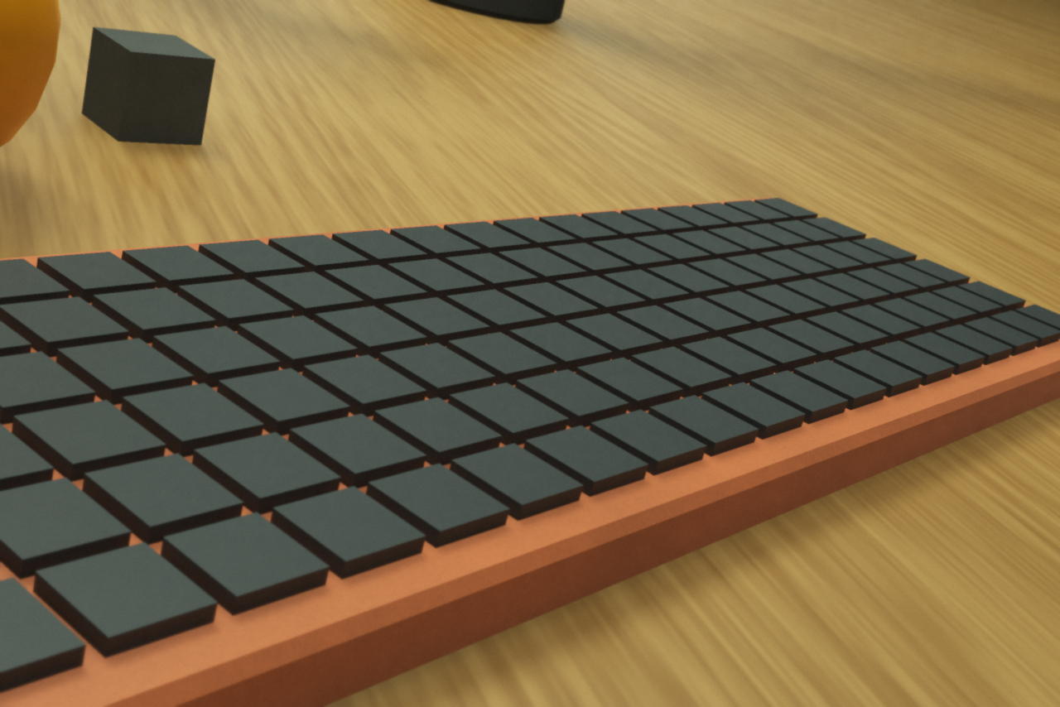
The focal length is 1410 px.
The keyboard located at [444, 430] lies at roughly 243 millimeters from the camera.
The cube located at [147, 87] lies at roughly 413 millimeters from the camera.
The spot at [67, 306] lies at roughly 253 millimeters from the camera.
